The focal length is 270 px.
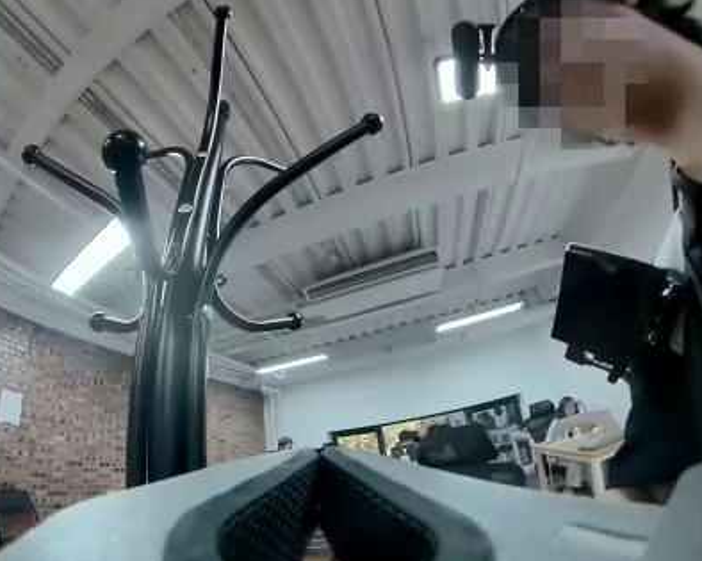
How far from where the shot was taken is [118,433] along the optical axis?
6.877 ft

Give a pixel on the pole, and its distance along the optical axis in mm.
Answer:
(164, 387), 150 mm

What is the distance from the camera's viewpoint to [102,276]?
2311mm

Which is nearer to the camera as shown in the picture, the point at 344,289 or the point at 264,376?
the point at 344,289

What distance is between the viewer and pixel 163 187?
178.5 cm

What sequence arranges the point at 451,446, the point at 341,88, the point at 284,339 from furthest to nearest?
the point at 284,339 > the point at 341,88 > the point at 451,446

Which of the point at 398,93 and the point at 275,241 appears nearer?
the point at 398,93

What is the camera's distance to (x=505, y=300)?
4476 mm

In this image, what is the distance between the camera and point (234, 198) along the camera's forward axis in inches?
81.85

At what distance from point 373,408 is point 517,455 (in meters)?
2.58

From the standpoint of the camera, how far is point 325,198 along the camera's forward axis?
7.283 feet

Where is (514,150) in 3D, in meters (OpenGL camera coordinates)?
(1.302, 1.058, -1.951)

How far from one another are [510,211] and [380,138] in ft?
5.36

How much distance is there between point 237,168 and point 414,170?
1.35m

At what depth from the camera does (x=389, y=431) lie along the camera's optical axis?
4.17m

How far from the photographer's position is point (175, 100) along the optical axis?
1336 mm

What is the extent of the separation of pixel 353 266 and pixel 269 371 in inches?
93.97

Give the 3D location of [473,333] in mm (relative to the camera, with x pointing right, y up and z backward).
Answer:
(2077, -859, -4339)
